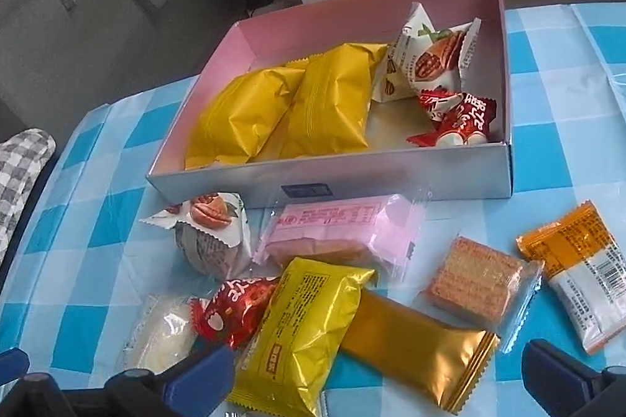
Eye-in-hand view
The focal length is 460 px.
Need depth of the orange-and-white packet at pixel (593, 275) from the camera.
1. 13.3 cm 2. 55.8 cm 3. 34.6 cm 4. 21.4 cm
4

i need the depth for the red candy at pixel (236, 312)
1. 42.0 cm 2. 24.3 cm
2

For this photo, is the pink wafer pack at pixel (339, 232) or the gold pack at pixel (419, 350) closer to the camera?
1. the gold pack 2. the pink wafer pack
1

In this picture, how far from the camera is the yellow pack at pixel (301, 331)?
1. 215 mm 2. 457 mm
1

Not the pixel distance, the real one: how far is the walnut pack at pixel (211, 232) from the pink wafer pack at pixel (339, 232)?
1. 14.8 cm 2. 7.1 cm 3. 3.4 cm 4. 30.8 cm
2

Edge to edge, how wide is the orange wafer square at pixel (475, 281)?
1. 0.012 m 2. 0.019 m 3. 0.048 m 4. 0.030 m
3

